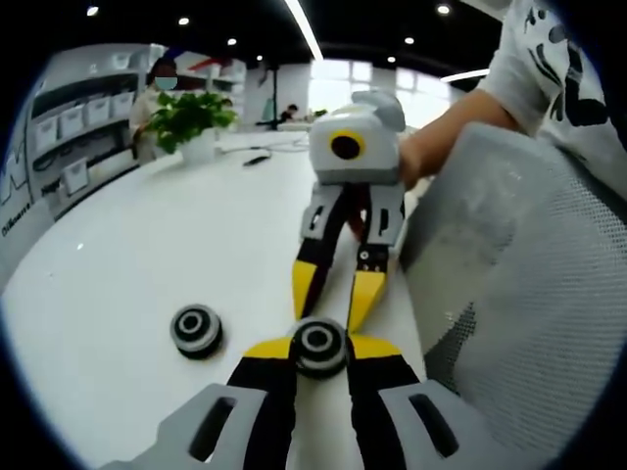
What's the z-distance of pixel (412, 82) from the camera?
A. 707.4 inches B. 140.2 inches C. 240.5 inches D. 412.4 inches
B.
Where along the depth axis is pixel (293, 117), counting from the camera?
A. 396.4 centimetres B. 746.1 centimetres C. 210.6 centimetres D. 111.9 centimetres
A.
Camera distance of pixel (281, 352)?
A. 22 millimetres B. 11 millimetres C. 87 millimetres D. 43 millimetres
C.
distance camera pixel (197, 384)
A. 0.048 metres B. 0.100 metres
B.
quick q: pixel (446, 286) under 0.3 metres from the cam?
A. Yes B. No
A.
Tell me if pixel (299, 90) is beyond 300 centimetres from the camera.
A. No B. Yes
B.
